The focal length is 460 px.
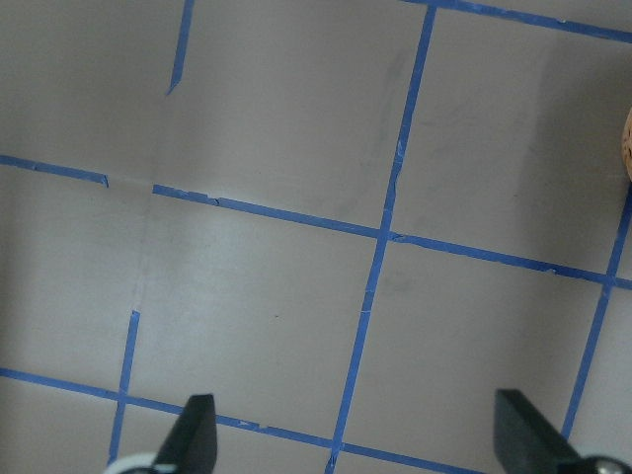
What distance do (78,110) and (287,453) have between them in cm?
43.6

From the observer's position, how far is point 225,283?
19.49 inches

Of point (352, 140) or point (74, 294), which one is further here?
point (74, 294)

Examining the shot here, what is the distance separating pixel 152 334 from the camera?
505 mm

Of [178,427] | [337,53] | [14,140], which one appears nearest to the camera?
[178,427]

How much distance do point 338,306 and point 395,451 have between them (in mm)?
173

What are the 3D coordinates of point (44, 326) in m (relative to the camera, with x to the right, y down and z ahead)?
(-0.306, 0.100, 0.512)

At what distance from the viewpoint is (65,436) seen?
0.523 m

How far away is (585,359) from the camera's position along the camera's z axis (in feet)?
1.574

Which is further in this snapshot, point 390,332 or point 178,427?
point 390,332

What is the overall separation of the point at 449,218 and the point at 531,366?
0.180 m

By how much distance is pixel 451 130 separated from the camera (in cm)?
46.5

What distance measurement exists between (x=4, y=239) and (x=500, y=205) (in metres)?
0.535

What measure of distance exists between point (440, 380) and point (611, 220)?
239 millimetres

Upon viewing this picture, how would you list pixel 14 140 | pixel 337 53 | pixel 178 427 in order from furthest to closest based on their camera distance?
1. pixel 14 140
2. pixel 337 53
3. pixel 178 427

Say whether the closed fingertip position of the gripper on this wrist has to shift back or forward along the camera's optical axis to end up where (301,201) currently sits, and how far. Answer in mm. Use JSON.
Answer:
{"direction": "forward", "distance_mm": 321}

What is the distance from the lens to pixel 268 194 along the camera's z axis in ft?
1.583

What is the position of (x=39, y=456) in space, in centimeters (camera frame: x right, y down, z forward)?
(-32.3, 25.5, 52.8)

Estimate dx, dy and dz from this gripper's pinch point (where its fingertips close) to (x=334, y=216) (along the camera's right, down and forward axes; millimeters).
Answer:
(5, -79, 321)

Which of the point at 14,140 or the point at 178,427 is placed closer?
the point at 178,427

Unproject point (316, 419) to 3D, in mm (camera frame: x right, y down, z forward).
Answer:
(-2, 200, 503)

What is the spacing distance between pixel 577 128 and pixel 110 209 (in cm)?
49.0

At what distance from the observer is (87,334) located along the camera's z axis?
0.510 metres

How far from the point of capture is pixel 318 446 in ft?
1.661

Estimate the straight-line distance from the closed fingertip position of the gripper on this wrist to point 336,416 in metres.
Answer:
0.368

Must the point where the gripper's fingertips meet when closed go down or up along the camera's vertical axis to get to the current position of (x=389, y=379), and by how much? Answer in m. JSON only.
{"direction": "down", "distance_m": 0.096}

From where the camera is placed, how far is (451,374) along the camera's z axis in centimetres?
49.0
